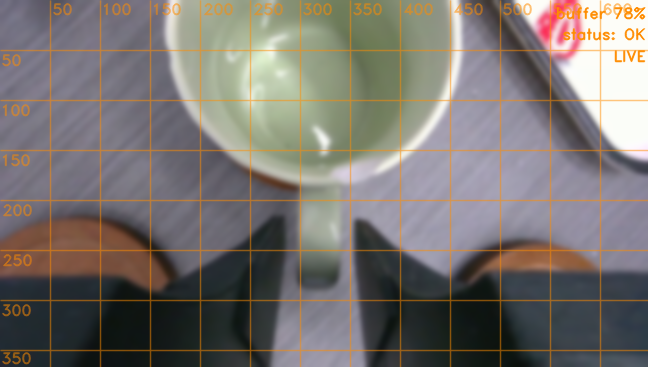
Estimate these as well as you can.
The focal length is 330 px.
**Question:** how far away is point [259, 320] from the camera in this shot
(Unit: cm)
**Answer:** 9.1

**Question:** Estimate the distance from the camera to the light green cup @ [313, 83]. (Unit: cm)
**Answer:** 17.5

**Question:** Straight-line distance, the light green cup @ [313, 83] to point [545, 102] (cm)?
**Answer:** 14.6

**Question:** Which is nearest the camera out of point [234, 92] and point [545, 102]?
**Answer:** point [234, 92]

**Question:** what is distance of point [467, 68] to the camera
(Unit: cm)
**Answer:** 19.8

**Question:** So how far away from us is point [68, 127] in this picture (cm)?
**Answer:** 18.1

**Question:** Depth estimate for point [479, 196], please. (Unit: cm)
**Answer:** 20.3

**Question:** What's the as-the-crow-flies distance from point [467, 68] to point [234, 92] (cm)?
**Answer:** 13.9

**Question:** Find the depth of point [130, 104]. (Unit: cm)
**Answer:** 18.3

